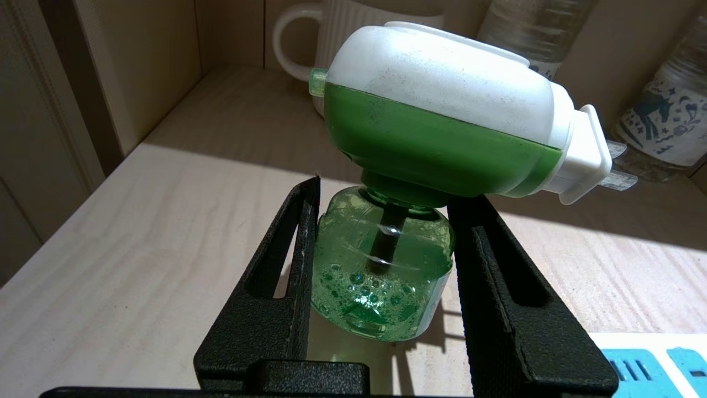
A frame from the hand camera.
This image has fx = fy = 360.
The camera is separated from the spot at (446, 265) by 11 centimeters.
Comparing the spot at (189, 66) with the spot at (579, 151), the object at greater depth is the spot at (189, 66).
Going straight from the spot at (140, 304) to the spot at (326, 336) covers 8 centimeters.
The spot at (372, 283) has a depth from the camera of 11 centimeters.
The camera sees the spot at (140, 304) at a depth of 16 centimeters.
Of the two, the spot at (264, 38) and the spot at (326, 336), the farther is the spot at (264, 38).
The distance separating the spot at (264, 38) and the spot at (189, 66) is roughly 8 centimeters.
